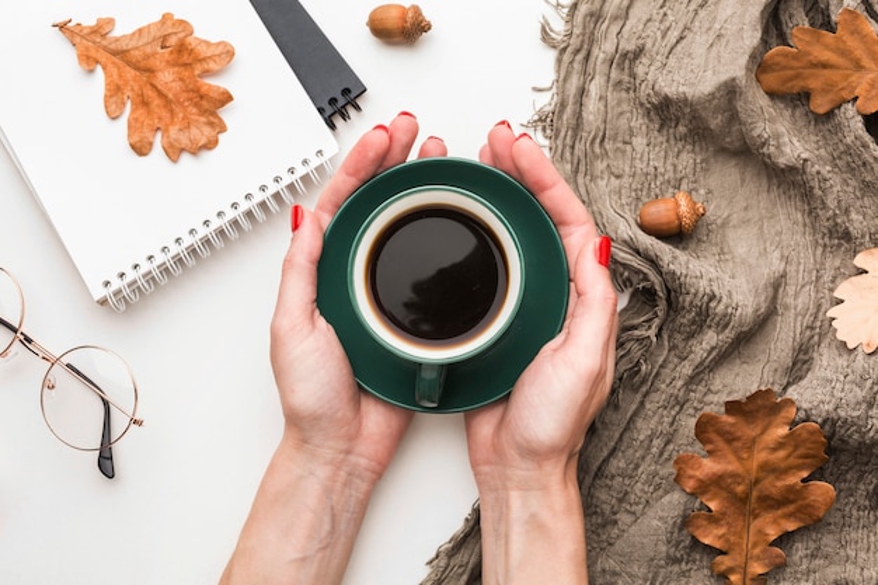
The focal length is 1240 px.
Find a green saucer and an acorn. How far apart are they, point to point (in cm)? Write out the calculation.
Green saucer: at (514, 340), depth ≈ 64.4 cm
Acorn: at (671, 215), depth ≈ 67.4 cm
Offset in the image plane ≈ 10.9 cm
Depth offset = 67.4 - 64.4 = 3.0 cm
Total distance = √(offset in the image plane² + depth offset²) = √(10.9² + 3.0²) = 11.3 cm
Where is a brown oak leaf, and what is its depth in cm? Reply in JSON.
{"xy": [157, 82], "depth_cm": 68.3}
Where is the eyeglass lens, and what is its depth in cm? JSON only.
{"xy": [89, 397], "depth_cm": 69.8}
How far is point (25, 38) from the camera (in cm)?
68.2
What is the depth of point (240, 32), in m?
0.684
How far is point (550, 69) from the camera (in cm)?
69.8
